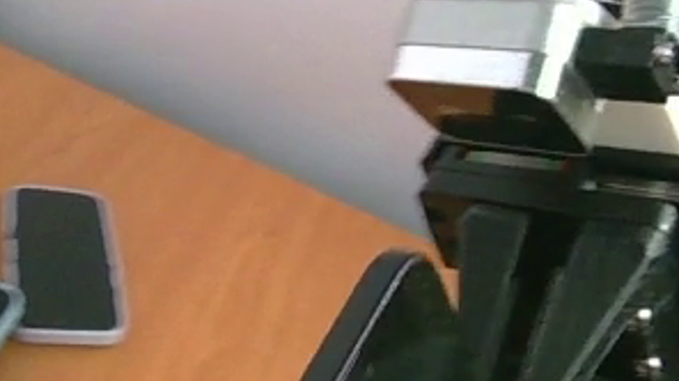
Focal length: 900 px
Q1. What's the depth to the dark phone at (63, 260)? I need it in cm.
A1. About 62.8 cm.

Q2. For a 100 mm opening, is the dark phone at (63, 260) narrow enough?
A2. Yes.

